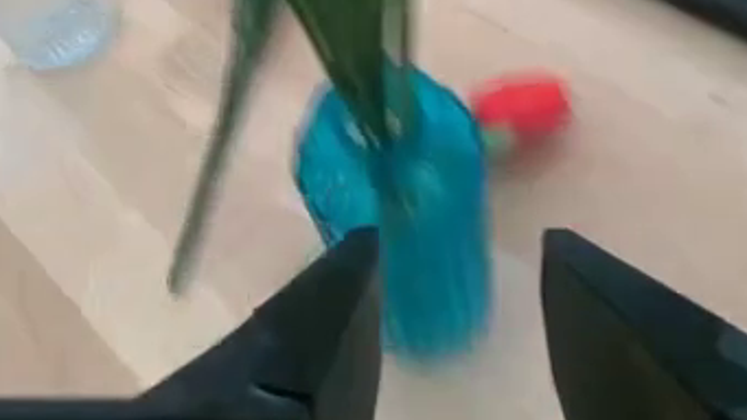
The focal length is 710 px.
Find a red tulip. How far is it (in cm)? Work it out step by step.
Pixel: (524, 108)
Edges: (512, 72), (530, 145)
Size in pixels = sqrt((530 - 512)**2 + (145 - 72)**2) = 75 px
Actual size ~ 3.3 cm
Distance = focal length * actual size / size in pixels = 710 * 3.3 / 75 = 31.2 cm
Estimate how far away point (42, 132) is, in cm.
36.3
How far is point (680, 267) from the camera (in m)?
0.282
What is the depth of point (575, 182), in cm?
31.0
